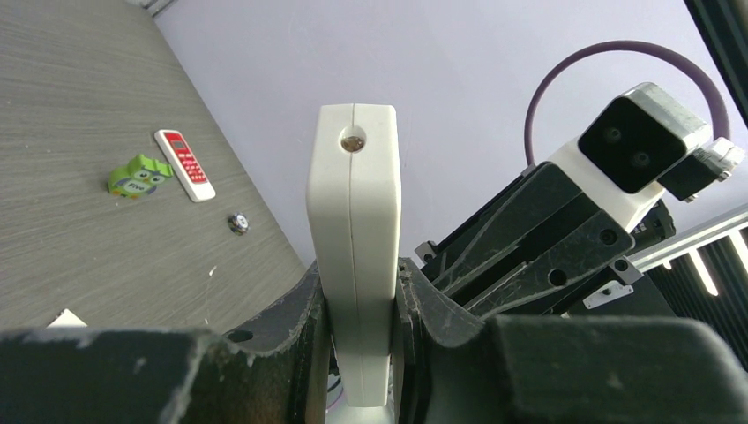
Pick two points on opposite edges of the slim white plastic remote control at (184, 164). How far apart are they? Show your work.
Real span ≈ 13.4 cm
Edge pixels: (164, 130), (205, 200)
Apparent span = √((205 − 164)² + (200 − 130)²) = 81 px
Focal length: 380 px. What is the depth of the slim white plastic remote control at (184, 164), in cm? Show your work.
Depth = focal length × real span ÷ apparent span = 380 × 13.4 ÷ 81 = 62.9 cm
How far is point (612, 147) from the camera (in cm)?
19.3
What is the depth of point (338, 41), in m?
0.812
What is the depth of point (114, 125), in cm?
55.6
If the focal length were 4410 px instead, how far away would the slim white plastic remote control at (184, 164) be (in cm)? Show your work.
Depth = focal length × real span ÷ apparent span = 4410 × 13.4 ÷ 81 = 729.6 cm
